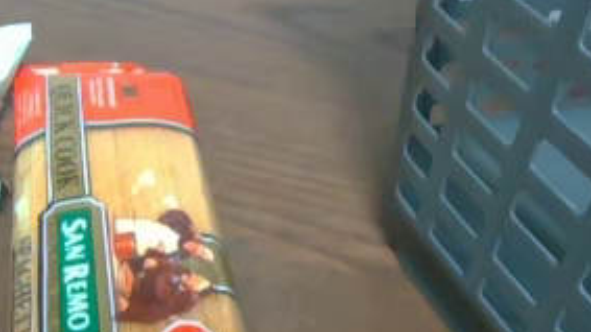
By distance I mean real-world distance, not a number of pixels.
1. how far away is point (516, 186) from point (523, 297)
0.046 meters.
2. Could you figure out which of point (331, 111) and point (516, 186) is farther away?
Point (331, 111).
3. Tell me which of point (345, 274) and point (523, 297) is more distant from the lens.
Point (345, 274).
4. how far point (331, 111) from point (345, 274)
0.135 meters.
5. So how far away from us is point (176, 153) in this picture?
0.324 meters.
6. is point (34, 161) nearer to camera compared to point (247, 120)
Yes.
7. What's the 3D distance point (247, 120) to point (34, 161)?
0.130 meters.
